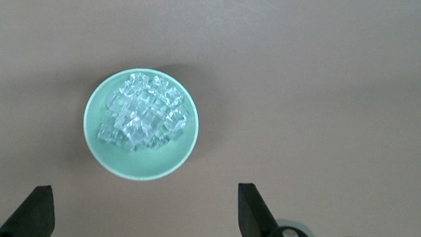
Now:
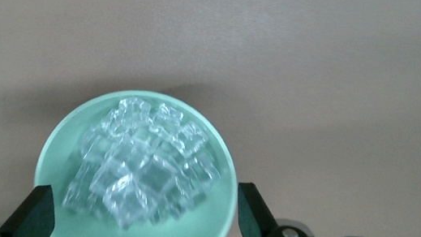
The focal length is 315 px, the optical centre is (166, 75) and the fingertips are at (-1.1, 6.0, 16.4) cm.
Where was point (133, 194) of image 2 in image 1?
[140, 128]
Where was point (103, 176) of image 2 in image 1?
[121, 119]
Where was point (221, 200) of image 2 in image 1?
[191, 132]
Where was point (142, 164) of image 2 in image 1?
[144, 112]
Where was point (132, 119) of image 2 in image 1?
[138, 85]
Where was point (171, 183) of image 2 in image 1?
[162, 123]
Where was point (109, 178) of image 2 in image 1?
[125, 120]
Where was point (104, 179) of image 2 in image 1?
[122, 121]
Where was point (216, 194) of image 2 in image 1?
[188, 130]
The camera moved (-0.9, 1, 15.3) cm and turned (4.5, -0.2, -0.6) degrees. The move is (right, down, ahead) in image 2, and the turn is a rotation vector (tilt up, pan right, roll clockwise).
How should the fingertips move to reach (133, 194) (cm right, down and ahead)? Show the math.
In image 1: (140, 128)
Lens distortion: small
Corrected for the turn = (140, 128) rotated by (-4.5, 0.2, 0.6) degrees = (140, 154)
Shift in y = 154 - 194 = -40 px
Pixels from centre = 154 - 75 = 79 px
Depth = (focal length × move down - pixels from centre × move ahead) / shift = (315 × 1 - 79 × 15.3) / (-40) = (315 - 1208.7) / (-40) = -893.7 / (-40) = 22.3 cm
Right of the camera = (x - centre x) × depth / focal length = (133 - 166) × 22.3 / 315 = -2.3 cm
Down from the camera = (y - centre y) × depth / focal length = (194 - 75) × 22.3 / 315 = 8.4 cm
Offset = (right, down, depth) - fingertips = (-2.3, 8.4, 22.3) - (-1.1, 6.0, 16.4) = (-1.2, 2.4, 5.9) cm
Between the fingers? no
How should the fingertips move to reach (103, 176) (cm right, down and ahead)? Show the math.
In image 1: (121, 119)
Lens distortion: small
Corrected for the turn = (121, 119) rotated by (-4.5, 0.2, 0.6) degrees = (121, 144)
Shift in y = 144 - 176 = -32 px
Pixels from centre = 144 - 75 = 69 px
Depth = (focal length × move down - pixels from centre × move ahead) / shift = (315 × 1 - 69 × 15.3) / (-32) = (315 - 1055.7) / (-32) = -740.7 / (-32) = 23.1 cm
Right of the camera = (x - centre x) × depth / focal length = (103 - 166) × 23.1 / 315 = -4.6 cm
Down from the camera = (y - centre y) × depth / focal length = (176 - 75) × 23.1 / 315 = 7.4 cm
Offset = (right, down, depth) - fingertips = (-4.6, 7.4, 23.1) - (-1.1, 6.0, 16.4) = (-3.5, 1.4, 6.7) cm
Between the fingers? no
